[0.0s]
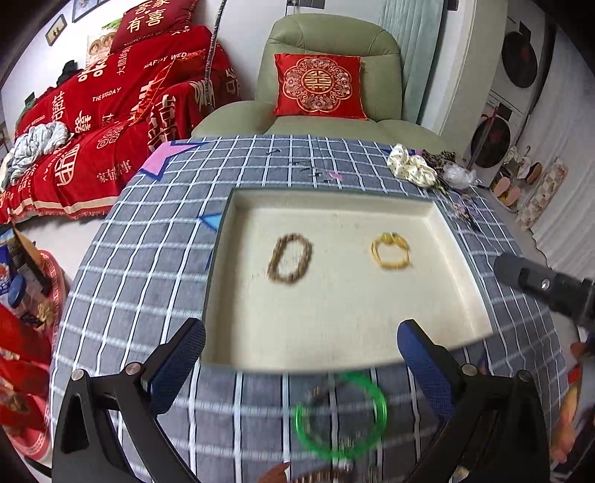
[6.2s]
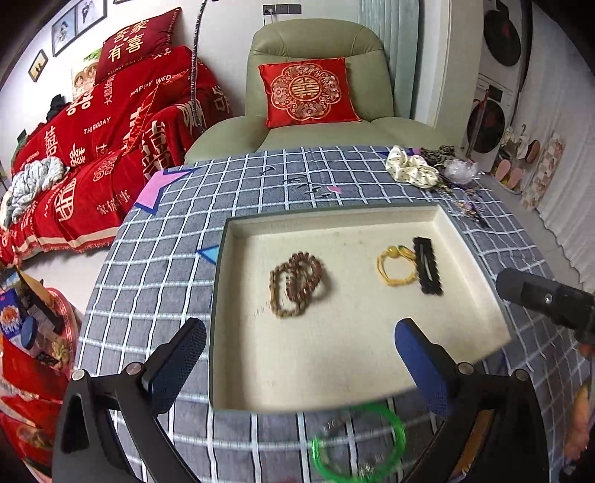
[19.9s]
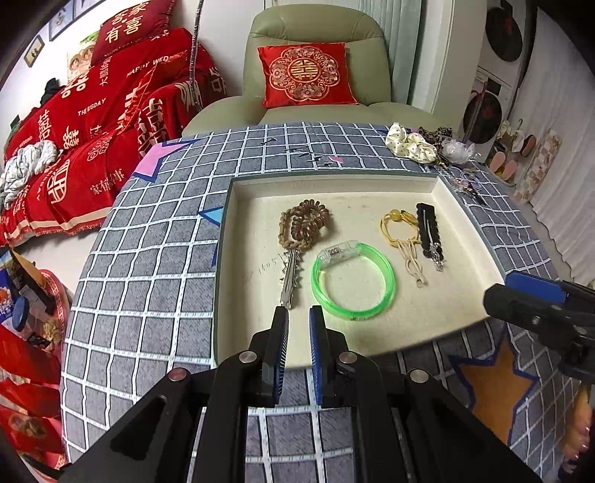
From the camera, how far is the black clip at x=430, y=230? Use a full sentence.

Measured from the camera, the black clip at x=430, y=230 is 9.6 inches away.

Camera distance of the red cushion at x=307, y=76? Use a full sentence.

Relative to the camera, the red cushion at x=307, y=76 sits at a depth of 30.3 inches.

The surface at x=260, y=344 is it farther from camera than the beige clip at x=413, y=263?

no

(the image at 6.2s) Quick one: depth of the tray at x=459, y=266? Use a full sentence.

The tray at x=459, y=266 appears at a camera distance of 9.6 inches.

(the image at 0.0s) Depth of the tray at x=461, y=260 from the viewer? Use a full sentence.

The z-distance from the camera to the tray at x=461, y=260 is 9.4 inches.

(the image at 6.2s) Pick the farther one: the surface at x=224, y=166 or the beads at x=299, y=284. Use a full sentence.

Between the surface at x=224, y=166 and the beads at x=299, y=284, the greater distance from the camera belongs to the surface at x=224, y=166.

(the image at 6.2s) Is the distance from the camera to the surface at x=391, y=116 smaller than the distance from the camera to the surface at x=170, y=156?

no

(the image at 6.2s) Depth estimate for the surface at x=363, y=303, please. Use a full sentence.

The surface at x=363, y=303 is at a depth of 8.7 inches.

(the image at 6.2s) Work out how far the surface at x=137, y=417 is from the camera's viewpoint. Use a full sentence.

The distance from the camera to the surface at x=137, y=417 is 1.6 inches.

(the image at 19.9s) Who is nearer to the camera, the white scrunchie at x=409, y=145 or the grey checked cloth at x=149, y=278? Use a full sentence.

Comparing the white scrunchie at x=409, y=145 and the grey checked cloth at x=149, y=278, the smaller distance from the camera belongs to the grey checked cloth.

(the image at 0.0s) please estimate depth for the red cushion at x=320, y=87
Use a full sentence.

Measured from the camera, the red cushion at x=320, y=87 is 31.8 inches away.

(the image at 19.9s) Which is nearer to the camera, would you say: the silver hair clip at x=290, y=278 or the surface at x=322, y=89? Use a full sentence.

Of the silver hair clip at x=290, y=278 and the surface at x=322, y=89, the one in front from the camera's view is the silver hair clip at x=290, y=278.

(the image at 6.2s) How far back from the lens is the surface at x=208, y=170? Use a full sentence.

Relative to the camera, the surface at x=208, y=170 sits at a depth of 16.5 inches.

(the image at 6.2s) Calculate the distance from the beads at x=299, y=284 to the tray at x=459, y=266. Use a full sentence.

A string stretched from the beads at x=299, y=284 to the tray at x=459, y=266 would measure 8.1 inches.

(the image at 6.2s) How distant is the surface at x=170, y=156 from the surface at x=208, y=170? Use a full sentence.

distance from the surface at x=208, y=170 to the surface at x=170, y=156 is roughly 20.5 inches

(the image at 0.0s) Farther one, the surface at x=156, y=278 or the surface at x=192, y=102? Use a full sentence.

In terms of distance to the camera, between the surface at x=156, y=278 and the surface at x=192, y=102 the larger belongs to the surface at x=192, y=102.

